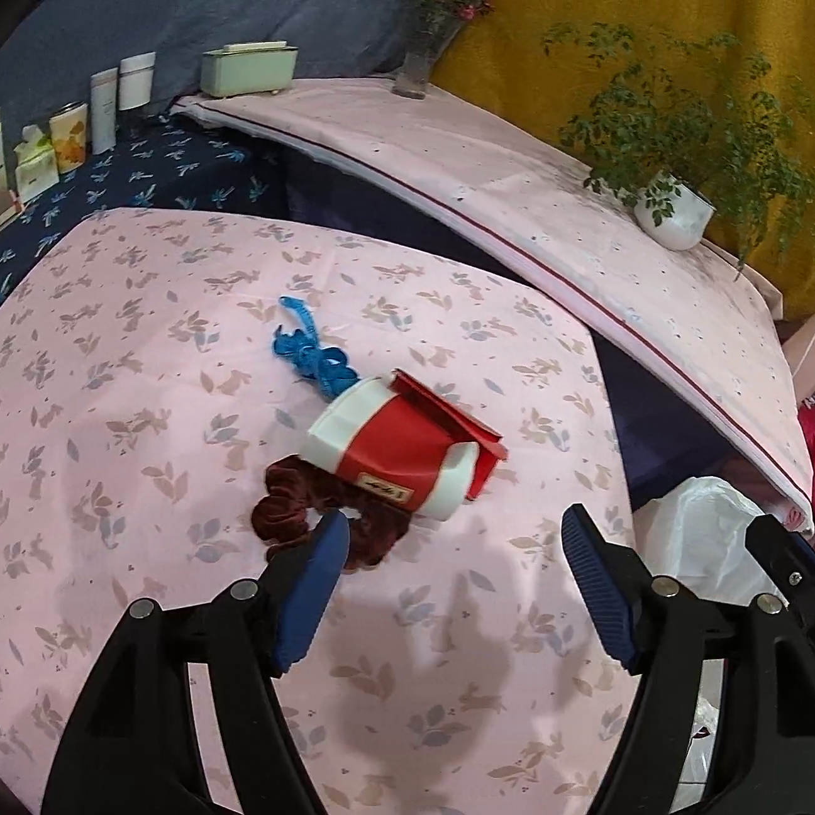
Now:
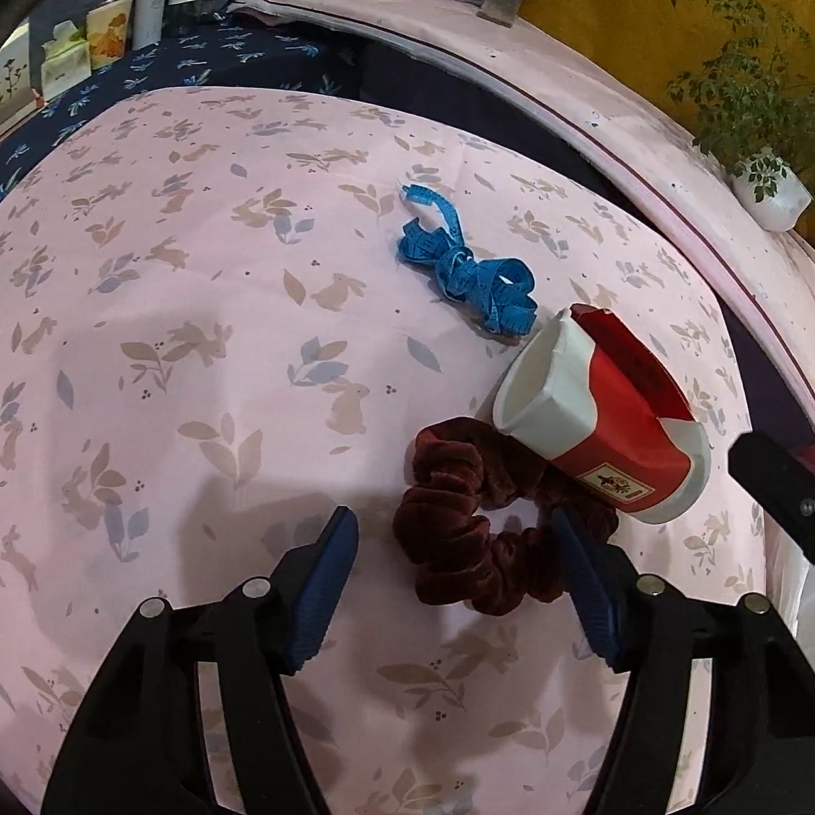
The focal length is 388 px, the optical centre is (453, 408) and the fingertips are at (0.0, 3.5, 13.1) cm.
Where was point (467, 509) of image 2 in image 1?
[289, 506]
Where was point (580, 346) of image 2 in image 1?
[369, 400]
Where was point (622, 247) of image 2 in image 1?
[473, 308]
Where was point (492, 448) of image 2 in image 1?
[307, 471]
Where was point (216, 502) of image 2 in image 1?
[162, 512]
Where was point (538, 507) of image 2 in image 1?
[355, 509]
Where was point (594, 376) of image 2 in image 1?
[375, 419]
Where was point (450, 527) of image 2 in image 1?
[272, 515]
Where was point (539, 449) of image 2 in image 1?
[324, 468]
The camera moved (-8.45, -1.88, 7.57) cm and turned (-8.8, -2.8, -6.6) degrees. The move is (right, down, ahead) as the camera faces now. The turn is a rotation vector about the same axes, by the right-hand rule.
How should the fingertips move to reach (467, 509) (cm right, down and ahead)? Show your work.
Same point in image 1: (289, 506)
Lens distortion: too large to triangulate
Depth by eye ≈ 11.9 cm
Right of the camera = (x - centre x) × depth / focal length = (467 - 453) × 11.9 / 388 = 0.4 cm
Down from the camera = (y - centre y) × depth / focal length = (509 - 408) × 11.9 / 388 = 3.1 cm
Offset = (right, down, depth) - fingertips = (0.4, 3.1, 11.9) - (0.0, 3.5, 13.1) = (0.4, -0.4, -1.2) cm
Is that point where the fingertips would close? yes
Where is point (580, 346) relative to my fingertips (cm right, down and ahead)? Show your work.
Same point in image 1: (369, 400)
Lens distortion: small
Without the rotation = (369, 400) rotated by (8.8, 2.8, 6.6) degrees = (392, 332)
Disparity in x = 392 - 580 = -188 px
Pixels from centre = 392 - 453 = -61 px
Depth = (focal length × move right - pixels from centre × move ahead) / disparity = (388 × (-8.45) - (-61) × 7.57) / (-188) = (-3278.6 - (-461.77)) / (-188) = -2816.83 / (-188) = 15.0 cm
Right of the camera ≈ 5.2 cm
Down from the camera ≈ -2.5 cm
Offset = (right, down, depth) - fingertips = (5.2, -2.5, 15.0) - (0.0, 3.5, 13.1) = (5.2, -6.0, 1.9) cm
Is that point where the fingertips would close? no
